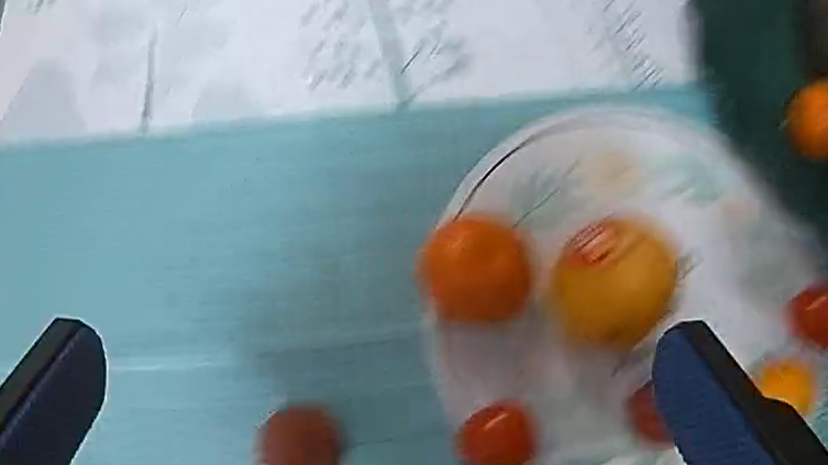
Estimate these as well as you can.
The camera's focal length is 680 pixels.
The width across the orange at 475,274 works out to 1.7in.
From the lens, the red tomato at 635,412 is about 9.3in away.
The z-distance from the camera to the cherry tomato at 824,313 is 9.7in.
